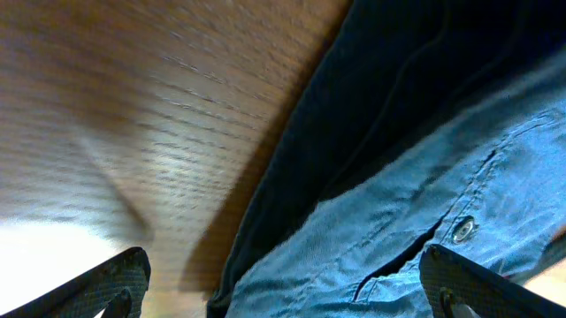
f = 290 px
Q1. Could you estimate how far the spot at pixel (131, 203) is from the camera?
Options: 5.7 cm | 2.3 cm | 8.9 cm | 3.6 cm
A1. 8.9 cm

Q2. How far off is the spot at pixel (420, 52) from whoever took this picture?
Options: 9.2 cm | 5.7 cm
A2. 9.2 cm

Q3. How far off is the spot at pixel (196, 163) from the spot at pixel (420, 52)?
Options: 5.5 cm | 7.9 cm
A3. 7.9 cm

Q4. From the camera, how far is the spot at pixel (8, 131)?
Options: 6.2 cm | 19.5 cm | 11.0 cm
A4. 6.2 cm

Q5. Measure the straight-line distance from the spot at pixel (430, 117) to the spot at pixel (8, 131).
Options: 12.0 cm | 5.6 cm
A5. 12.0 cm

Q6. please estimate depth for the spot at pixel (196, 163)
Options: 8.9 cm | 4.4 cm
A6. 8.9 cm

